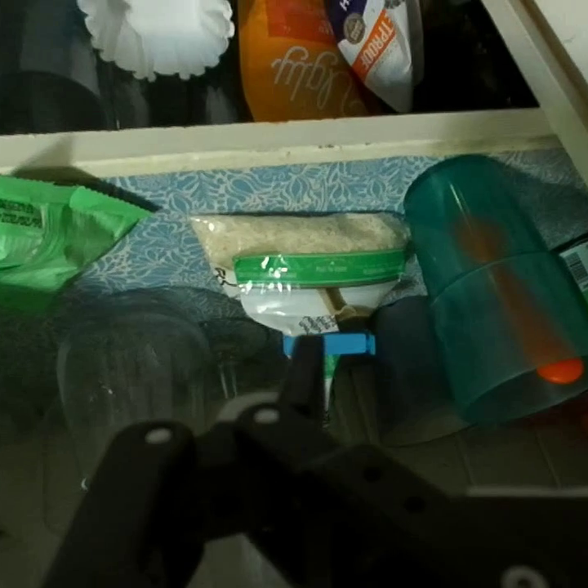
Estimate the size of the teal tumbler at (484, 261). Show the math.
True size ~ 15.6 cm
Opposite edges: (443, 161), (546, 407)
Apparent size = sqrt((546 - 443)**2 + (407 - 161)**2) = 267 px
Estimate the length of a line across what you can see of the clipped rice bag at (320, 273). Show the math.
True size ~ 11.3 cm
Opposite edges: (215, 275), (401, 273)
Apparent size = sqrt((401 - 215)**2 + (275 - 273)**2) = 186 px
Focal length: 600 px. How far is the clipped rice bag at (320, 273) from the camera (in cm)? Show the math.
Distance = focal length * true size / apparent size = 600 * 11.3 / 186 = 36.5 cm
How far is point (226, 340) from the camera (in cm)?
46.5
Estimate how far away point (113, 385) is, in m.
0.349
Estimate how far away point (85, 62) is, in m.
0.468
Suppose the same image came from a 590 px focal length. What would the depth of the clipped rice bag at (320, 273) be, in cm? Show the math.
Distance = focal length * true size / apparent size = 590 * 11.3 / 186 = 35.8 cm
